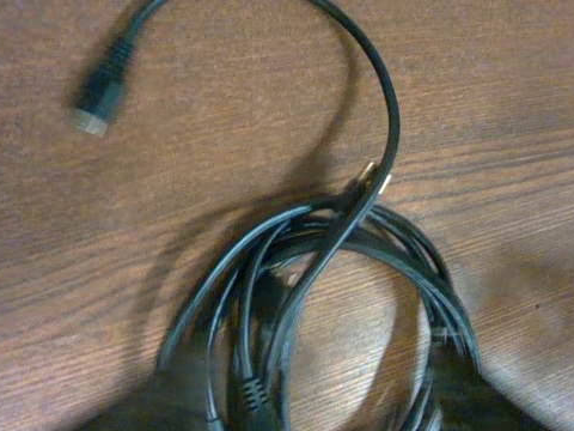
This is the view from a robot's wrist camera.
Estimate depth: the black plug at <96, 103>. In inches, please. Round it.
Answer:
Depth: 7 in.
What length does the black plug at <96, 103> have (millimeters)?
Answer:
Best guess, 46 mm.
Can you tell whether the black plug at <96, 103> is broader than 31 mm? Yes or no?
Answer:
No.
